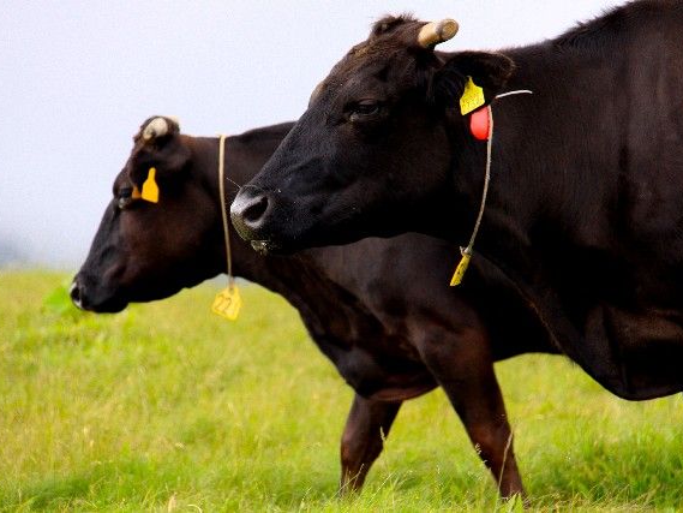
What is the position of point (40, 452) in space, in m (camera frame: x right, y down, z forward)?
(-1.75, 1.14, 16.54)

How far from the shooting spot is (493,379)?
1565cm

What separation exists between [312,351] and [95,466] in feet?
34.2

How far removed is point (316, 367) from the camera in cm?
2508

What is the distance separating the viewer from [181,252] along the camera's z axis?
1786cm

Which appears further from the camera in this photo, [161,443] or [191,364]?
[191,364]

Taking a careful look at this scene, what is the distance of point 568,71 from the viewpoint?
13.3 metres

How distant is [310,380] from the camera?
950 inches

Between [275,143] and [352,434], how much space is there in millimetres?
1971

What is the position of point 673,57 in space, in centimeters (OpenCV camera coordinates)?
(149, -89, 1280)

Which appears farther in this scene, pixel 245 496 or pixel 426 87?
pixel 245 496

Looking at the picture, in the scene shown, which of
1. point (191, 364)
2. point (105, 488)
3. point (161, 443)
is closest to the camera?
point (105, 488)

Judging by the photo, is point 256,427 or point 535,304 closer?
point 535,304

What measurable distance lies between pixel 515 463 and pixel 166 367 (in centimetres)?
821

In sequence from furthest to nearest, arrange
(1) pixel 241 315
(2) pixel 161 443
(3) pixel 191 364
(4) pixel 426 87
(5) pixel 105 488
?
(1) pixel 241 315 → (3) pixel 191 364 → (2) pixel 161 443 → (5) pixel 105 488 → (4) pixel 426 87

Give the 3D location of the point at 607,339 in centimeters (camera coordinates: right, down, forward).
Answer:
(125, 39, 1336)

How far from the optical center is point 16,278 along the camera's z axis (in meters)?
29.8

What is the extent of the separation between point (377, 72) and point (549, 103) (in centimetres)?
86

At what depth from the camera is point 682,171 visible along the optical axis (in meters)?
12.4

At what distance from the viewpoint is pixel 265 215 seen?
1271cm

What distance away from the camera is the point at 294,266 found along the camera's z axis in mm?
17671

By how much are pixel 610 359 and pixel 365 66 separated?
182cm

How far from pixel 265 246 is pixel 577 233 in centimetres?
143
